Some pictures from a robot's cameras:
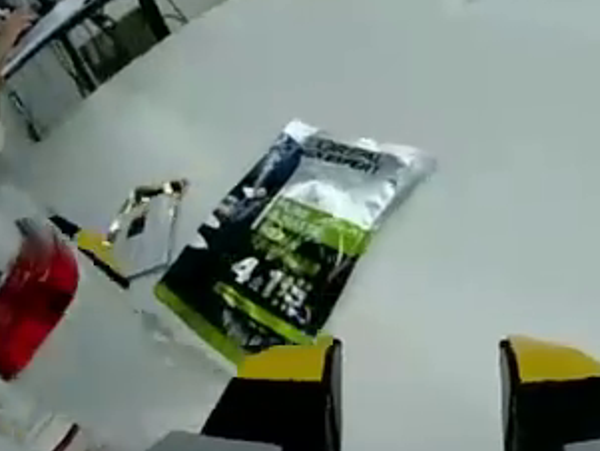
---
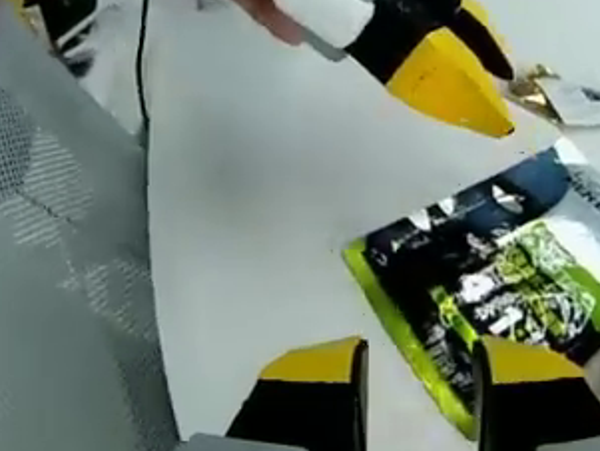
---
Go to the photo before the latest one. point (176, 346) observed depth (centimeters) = 22.5
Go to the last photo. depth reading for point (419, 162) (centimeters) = 24.5
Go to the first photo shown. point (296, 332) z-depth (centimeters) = 19.9
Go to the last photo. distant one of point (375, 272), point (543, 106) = point (543, 106)
